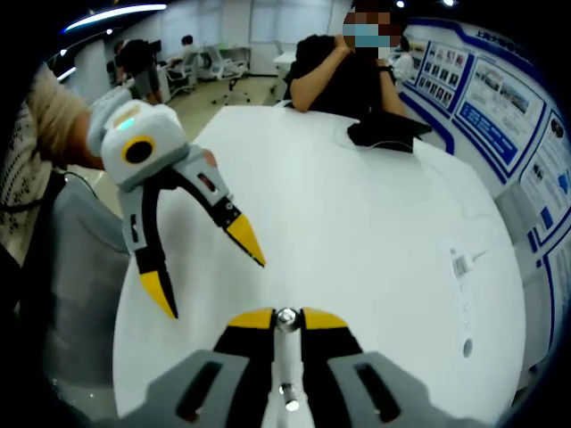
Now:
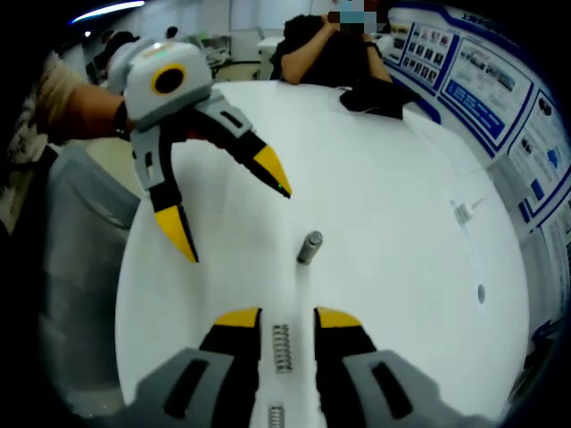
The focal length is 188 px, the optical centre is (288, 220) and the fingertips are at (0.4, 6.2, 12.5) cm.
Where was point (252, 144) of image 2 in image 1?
[227, 213]
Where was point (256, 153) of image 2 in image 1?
[229, 224]
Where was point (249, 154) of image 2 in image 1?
[224, 223]
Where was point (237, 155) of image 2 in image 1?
[215, 219]
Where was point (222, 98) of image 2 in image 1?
[200, 156]
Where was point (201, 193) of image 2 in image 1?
[192, 238]
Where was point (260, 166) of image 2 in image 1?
[232, 237]
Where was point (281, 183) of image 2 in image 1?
[254, 254]
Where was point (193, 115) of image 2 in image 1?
[172, 175]
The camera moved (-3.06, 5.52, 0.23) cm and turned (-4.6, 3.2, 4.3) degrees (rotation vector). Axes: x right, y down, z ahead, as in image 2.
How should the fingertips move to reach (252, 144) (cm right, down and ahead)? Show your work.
In image 1: (227, 213)
Lens distortion: too large to triangulate
Estimated depth ≈ 14.9 cm
Right of the camera ≈ -3.0 cm
Down from the camera ≈ -6.5 cm
Offset = (right, down, depth) − fingertips = (-3.0, -6.5, 14.9) − (0.4, 6.2, 12.5) = (-3.4, -12.7, 2.4) cm
Would the fingertips close on that exact spot? no
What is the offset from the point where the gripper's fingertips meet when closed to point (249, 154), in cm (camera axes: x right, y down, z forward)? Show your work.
In image 1: (224, 223)
Lens distortion: too large to triangulate
Estimated depth ≈ 14.8 cm
Right of the camera ≈ -3.3 cm
Down from the camera ≈ -5.5 cm
Offset = (right, down, depth) − fingertips = (-3.3, -5.5, 14.8) − (0.4, 6.2, 12.5) = (-3.7, -11.7, 2.3) cm
Would the fingertips close on that exact spot? no
